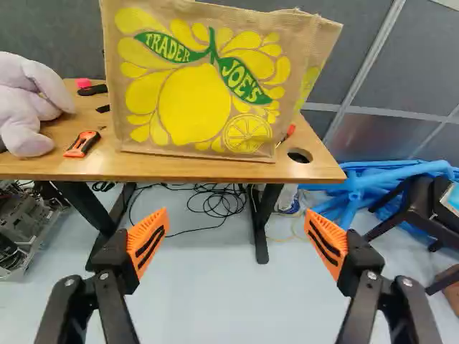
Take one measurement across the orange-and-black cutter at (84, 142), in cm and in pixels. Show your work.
Physical span ~ 9.3 cm
Endpoints: (71, 157), (94, 131)
Span in the image = sqrt((94 - 71)**2 + (157 - 131)**2) = 35 px
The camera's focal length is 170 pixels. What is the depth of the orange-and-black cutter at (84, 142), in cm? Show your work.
Distance from the camera = focal length * physical span / span in the image = 170 * 9.3 / 35 = 45.2 cm
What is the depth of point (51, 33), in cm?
69.2
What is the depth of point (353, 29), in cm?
77.6
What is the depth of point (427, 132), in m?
1.200
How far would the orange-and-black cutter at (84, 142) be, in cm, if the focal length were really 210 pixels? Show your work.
Distance from the camera = focal length * physical span / span in the image = 210 * 9.3 / 35 = 55.8 cm
